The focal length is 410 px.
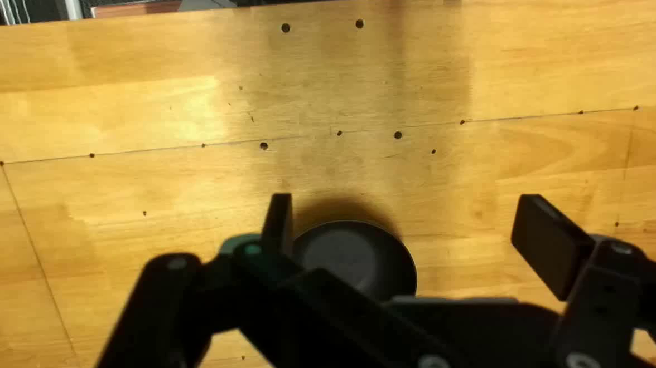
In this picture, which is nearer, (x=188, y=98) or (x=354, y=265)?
(x=188, y=98)

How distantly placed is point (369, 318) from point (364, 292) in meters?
0.464

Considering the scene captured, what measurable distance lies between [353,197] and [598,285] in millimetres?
413

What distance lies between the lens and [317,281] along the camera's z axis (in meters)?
0.093

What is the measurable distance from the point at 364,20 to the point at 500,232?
311 millimetres

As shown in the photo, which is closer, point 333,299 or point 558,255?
point 333,299

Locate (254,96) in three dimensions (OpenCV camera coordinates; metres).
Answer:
(-0.084, -0.100, 0.470)

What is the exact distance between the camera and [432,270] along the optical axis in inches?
20.98

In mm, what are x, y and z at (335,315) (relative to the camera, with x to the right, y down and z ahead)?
(2, 27, 82)

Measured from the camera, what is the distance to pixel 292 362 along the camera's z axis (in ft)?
0.325

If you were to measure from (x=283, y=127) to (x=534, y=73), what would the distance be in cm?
29.7

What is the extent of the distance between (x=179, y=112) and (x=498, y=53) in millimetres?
371

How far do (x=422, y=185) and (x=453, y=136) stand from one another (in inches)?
2.70

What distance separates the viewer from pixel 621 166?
19.86 inches

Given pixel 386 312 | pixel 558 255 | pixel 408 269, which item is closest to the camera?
pixel 386 312

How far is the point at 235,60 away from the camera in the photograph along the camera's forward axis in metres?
0.460

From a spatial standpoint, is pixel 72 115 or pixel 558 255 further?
pixel 72 115

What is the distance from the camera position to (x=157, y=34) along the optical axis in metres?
0.451

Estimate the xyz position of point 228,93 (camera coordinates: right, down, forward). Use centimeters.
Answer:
(-11.3, -10.3, 46.9)

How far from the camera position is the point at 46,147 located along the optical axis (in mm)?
479

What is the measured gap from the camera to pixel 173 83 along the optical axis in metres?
0.464

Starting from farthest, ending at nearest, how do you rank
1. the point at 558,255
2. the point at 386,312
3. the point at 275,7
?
the point at 275,7 → the point at 558,255 → the point at 386,312

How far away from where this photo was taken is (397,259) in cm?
50.4
